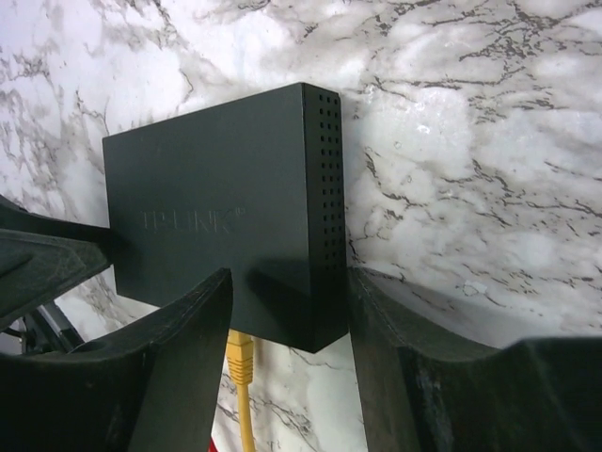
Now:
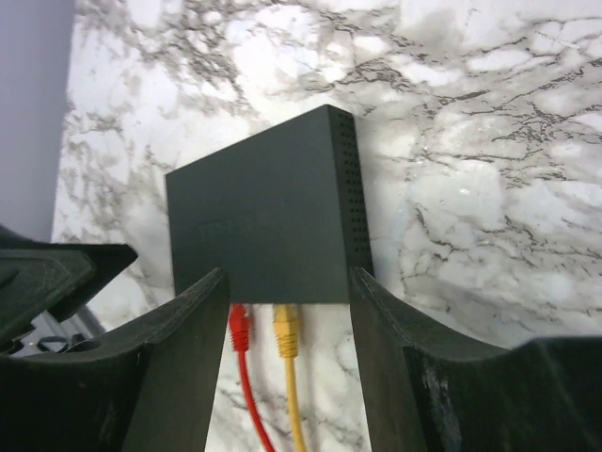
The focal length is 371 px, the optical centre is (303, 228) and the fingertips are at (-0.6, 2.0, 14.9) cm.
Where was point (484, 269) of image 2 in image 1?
[446, 229]
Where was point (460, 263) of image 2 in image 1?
[417, 221]
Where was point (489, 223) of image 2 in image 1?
[454, 170]
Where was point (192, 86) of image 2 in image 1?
[116, 13]
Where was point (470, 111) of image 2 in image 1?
[434, 21]
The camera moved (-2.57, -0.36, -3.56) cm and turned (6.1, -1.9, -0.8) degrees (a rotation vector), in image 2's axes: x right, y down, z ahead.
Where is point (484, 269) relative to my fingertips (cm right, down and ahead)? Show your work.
Match in image 1: (446, 229)
Lens distortion: small
Without the rotation = (446, 229) rotated by (-6.1, 1.9, 0.8) degrees = (461, 271)
Disparity in x = 461 - 484 = -23 px
Pixels from centre = 461 - 303 = 158 px
Depth = (focal length * move right - pixels from centre * move ahead) / disparity = (371 * (-2.57) - 158 * (-3.56)) / (-23) = (-953.47 - (-562.48)) / (-23) = -390.99 / (-23) = 17.0 cm
Right of the camera = (x - centre x) * depth / focal length = (484 - 303) * 17.0 / 371 = 8.3 cm
Down from the camera = (y - centre y) * depth / focal length = (269 - 228) * 17.0 / 371 = 1.9 cm
Offset = (right, down, depth) - fingertips = (8.3, 1.9, 17.0) - (-0.6, 2.0, 14.9) = (8.9, -0.1, 2.1) cm
Would the fingertips close on that exact spot? no
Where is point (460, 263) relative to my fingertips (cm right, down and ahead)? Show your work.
Match in image 1: (417, 221)
Lens distortion: small
Without the rotation = (417, 221) rotated by (-6.1, 1.9, 0.8) degrees = (431, 262)
Disparity in x = 431 - 460 = -29 px
Pixels from centre = 431 - 303 = 128 px
Depth = (focal length * move right - pixels from centre * move ahead) / disparity = (371 * (-2.57) - 128 * (-3.56)) / (-29) = (-953.47 - (-455.68)) / (-29) = -497.79 / (-29) = 17.2 cm
Right of the camera = (x - centre x) * depth / focal length = (460 - 303) * 17.2 / 371 = 7.3 cm
Down from the camera = (y - centre y) * depth / focal length = (263 - 228) * 17.2 / 371 = 1.6 cm
Offset = (right, down, depth) - fingertips = (7.3, 1.6, 17.2) - (-0.6, 2.0, 14.9) = (7.9, -0.4, 2.3) cm
Would the fingertips close on that exact spot? no
